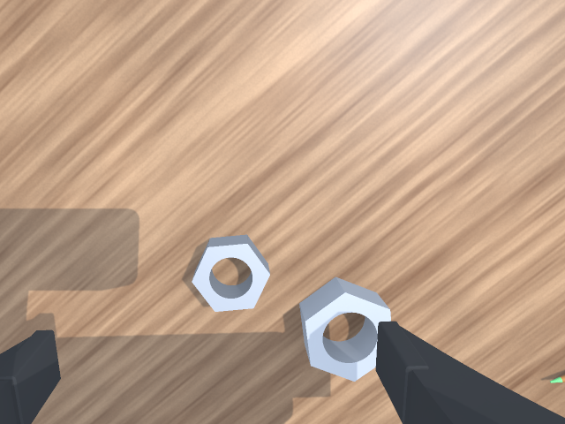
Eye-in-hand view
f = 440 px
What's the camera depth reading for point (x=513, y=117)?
about 7 in
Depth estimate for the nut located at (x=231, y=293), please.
about 7 in
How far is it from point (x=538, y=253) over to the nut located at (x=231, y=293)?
about 5 in
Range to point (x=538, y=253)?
about 7 in
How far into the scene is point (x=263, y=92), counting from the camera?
about 6 in
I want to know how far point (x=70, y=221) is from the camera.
about 7 in
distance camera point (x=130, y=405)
about 7 in
